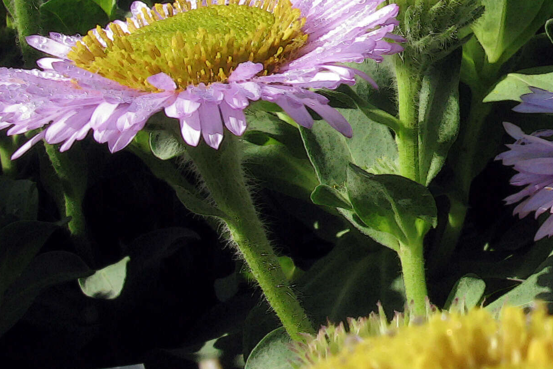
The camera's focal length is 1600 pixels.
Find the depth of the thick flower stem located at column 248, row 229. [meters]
about 0.172 meters
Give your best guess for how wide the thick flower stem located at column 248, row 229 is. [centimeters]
about 0.4 centimeters
